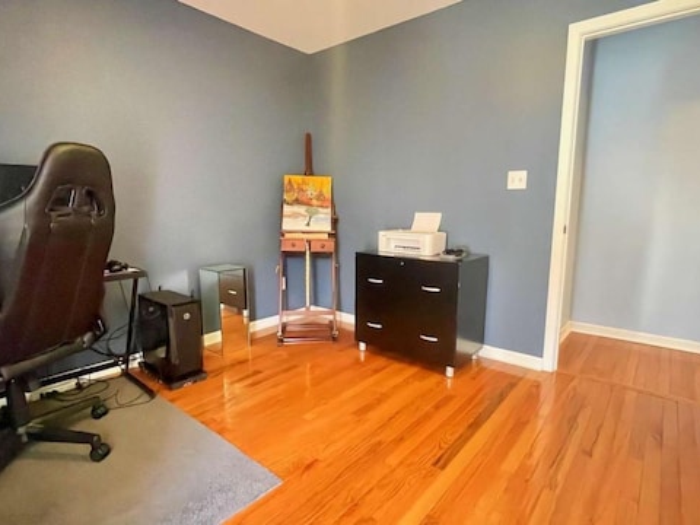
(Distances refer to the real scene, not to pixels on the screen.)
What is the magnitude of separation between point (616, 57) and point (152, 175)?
3389 mm

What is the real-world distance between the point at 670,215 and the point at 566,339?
1139 millimetres

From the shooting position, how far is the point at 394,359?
8.67 ft

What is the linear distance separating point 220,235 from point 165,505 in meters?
1.92

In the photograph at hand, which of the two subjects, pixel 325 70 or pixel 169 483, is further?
pixel 325 70

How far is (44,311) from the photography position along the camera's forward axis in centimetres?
135

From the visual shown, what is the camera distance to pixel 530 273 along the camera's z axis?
2458mm

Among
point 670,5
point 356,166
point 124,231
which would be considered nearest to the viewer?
point 670,5

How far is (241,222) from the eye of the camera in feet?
9.99

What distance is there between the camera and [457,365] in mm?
2357

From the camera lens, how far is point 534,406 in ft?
6.66

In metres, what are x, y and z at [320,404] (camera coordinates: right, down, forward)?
(-0.16, 0.75, 2.04)

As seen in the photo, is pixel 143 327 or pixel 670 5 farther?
pixel 143 327

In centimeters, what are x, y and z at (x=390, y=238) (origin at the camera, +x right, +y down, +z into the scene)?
(27, -16, 261)

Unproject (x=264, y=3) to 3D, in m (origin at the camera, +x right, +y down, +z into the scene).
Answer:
(-0.57, -1.73, 2.59)

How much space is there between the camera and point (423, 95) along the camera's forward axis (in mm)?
2776

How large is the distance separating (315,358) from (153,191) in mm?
1525

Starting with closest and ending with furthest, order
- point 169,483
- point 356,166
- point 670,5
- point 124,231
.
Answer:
point 169,483
point 670,5
point 124,231
point 356,166

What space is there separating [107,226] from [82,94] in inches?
47.2

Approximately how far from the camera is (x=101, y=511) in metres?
1.32

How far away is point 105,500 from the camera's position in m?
1.37

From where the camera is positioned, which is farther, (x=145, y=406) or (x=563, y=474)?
(x=145, y=406)

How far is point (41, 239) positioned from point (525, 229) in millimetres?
2414
